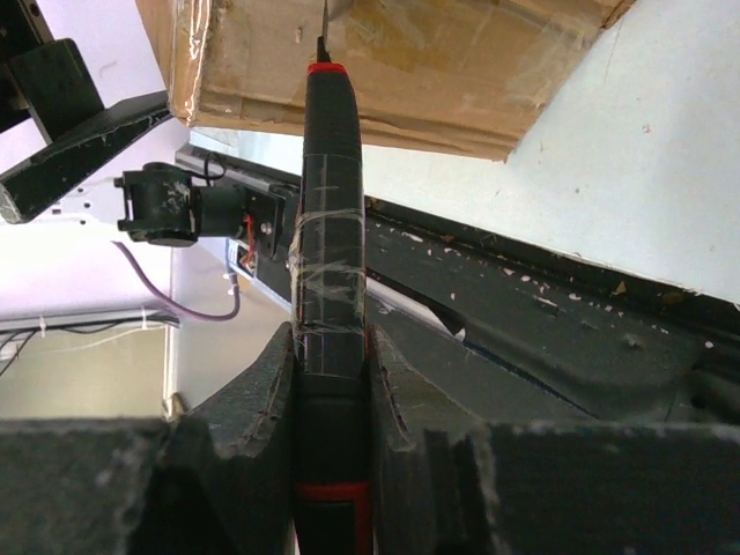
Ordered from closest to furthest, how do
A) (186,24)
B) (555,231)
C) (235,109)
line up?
(186,24) < (235,109) < (555,231)

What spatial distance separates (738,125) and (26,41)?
0.336 meters

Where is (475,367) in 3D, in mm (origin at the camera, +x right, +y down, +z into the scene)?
(71, 61, 344)

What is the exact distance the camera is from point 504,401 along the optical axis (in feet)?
1.068

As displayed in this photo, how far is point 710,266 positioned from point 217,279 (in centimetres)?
60.9

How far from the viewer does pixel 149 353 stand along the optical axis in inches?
36.32

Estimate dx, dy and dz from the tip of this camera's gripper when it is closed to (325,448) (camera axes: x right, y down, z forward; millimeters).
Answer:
(2, 18, -43)

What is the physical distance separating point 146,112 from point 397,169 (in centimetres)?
21.2

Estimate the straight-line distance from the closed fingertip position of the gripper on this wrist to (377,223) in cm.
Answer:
28.3

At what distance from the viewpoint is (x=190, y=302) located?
2.702ft

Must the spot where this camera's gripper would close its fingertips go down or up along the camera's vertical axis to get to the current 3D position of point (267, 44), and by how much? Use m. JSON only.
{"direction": "up", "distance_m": 0.109}

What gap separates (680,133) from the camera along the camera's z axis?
0.246 metres

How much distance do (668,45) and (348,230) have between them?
0.714ft

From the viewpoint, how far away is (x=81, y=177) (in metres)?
0.232

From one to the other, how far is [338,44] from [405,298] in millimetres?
228

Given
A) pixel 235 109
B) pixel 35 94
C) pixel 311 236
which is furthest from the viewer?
pixel 35 94

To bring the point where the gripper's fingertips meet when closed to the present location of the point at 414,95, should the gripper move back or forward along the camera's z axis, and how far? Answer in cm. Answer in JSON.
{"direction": "forward", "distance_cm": 9.3}

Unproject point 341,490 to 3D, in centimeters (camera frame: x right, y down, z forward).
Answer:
(-0.6, 4.5, 10.3)

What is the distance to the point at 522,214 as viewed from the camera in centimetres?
31.7

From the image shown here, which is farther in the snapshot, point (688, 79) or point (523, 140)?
point (523, 140)

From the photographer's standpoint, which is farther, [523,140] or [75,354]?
[75,354]

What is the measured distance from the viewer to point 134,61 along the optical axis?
0.766 meters

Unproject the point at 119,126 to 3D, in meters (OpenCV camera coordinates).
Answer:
(-0.123, -0.074, 0.234)

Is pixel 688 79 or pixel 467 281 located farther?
pixel 467 281

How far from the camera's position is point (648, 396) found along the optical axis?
0.851 ft

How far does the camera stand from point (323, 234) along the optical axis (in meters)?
0.124
